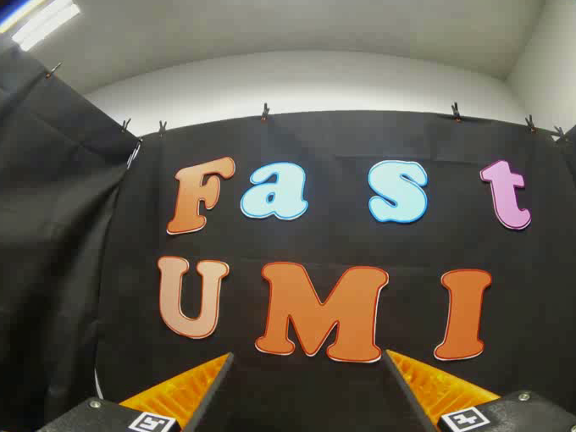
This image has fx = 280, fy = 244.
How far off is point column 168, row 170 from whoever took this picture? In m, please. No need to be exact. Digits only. 1.17
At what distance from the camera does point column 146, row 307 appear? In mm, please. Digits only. 896
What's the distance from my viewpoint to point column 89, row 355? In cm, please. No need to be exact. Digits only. 78
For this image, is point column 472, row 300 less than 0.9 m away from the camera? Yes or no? Yes
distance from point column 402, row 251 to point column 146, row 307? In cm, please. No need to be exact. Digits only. 91
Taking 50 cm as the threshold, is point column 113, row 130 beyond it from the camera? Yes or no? Yes
